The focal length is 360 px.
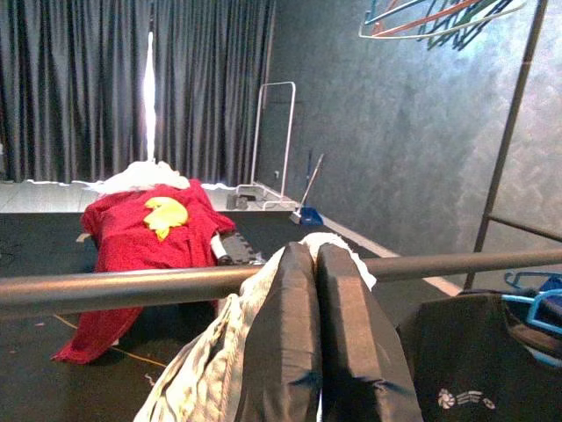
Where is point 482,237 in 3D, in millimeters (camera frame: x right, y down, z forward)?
(549, 68, 991)

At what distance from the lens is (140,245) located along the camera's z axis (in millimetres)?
1265

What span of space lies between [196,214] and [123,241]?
1.079 feet

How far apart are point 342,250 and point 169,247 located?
1.30m

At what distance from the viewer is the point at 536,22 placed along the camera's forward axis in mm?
928

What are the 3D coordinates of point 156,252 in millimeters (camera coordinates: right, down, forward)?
(-452, 139, 1262)

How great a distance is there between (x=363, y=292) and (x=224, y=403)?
6.0cm

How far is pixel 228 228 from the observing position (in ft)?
5.11

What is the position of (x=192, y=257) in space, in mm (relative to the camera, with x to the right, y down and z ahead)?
(-333, 159, 1294)

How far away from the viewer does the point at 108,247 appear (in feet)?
4.03

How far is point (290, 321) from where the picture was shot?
67mm

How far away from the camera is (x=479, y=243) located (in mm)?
996

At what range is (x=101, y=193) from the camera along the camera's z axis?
1719 millimetres

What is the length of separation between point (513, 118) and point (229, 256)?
94.2cm

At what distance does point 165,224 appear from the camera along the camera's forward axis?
1.39m

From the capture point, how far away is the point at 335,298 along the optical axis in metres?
0.07
